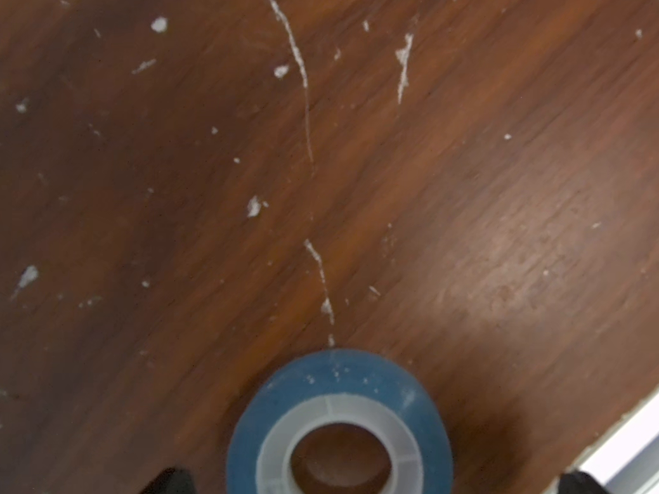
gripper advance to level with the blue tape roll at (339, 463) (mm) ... 9
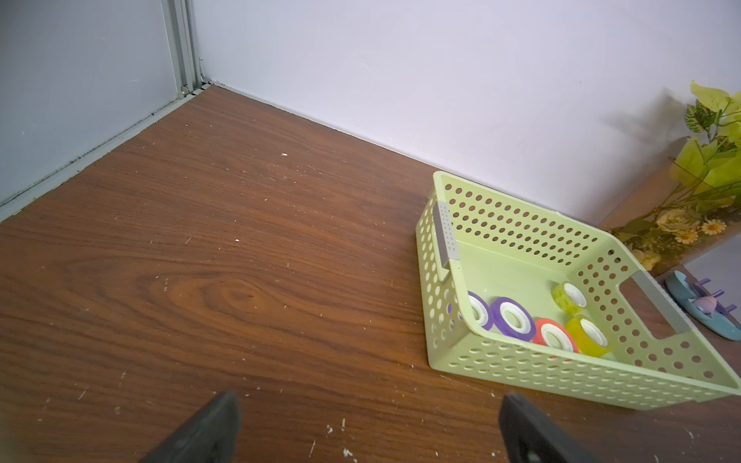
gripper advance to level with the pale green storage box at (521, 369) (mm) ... 91
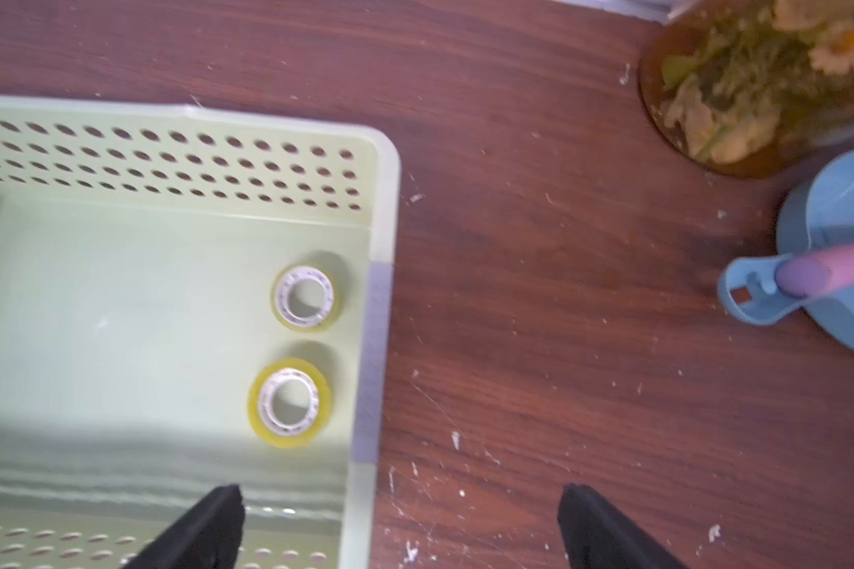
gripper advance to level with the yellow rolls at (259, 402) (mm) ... 102
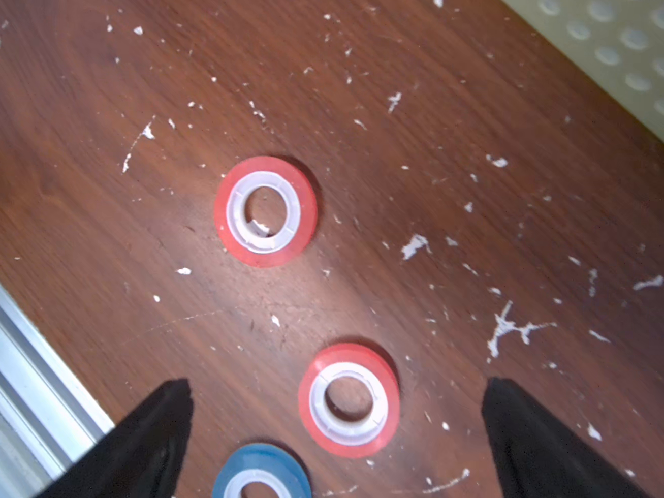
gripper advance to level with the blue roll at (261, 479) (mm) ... 39
